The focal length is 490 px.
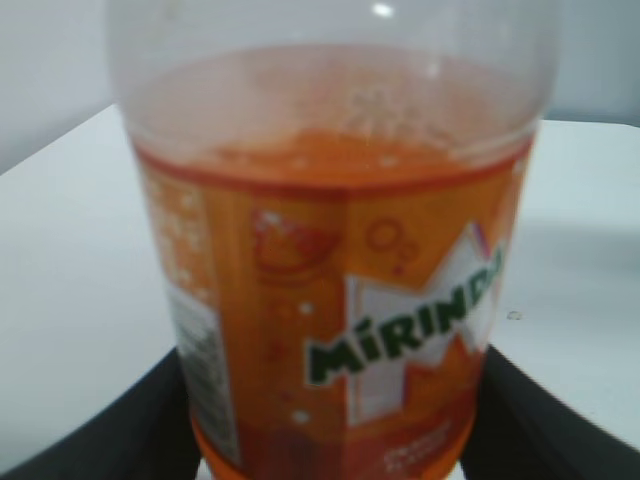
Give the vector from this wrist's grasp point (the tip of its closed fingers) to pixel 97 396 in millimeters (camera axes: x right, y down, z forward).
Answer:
(-103, 43, 105)

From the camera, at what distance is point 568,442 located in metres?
0.07

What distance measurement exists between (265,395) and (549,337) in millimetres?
230

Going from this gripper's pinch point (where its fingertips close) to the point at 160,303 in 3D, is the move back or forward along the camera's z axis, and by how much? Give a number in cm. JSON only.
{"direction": "forward", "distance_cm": 15.6}

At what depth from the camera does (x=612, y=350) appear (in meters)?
0.26

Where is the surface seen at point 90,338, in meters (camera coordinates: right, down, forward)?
(-0.117, 0.059, 0.253)

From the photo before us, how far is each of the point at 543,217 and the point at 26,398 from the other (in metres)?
0.34

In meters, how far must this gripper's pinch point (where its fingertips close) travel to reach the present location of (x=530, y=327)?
0.19

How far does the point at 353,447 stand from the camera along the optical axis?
0.251ft

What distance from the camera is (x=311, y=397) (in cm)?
7.4

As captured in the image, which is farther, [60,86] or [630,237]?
[60,86]

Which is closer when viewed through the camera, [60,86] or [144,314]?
[144,314]

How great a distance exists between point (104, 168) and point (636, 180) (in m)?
0.44

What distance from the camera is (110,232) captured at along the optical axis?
332mm

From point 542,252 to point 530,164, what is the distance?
13.3cm

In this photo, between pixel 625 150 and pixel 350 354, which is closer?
pixel 350 354

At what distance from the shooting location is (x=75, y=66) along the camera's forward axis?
0.52 m

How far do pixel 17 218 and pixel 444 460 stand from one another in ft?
1.14

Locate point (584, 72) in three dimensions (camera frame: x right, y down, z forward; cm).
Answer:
(26.4, -15.1, 49.5)

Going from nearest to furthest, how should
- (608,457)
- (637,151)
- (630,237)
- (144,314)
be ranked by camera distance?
(608,457) → (144,314) → (630,237) → (637,151)

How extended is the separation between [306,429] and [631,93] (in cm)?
55.2

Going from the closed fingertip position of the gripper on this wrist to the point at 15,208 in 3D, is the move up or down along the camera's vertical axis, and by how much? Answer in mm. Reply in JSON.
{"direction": "up", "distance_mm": 46}

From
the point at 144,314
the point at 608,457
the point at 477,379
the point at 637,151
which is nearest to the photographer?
the point at 608,457

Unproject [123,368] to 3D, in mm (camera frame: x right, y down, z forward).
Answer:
(-94, 69, 238)

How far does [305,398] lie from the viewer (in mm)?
74

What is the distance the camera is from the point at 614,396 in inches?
9.16

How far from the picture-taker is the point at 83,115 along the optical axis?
0.54 meters
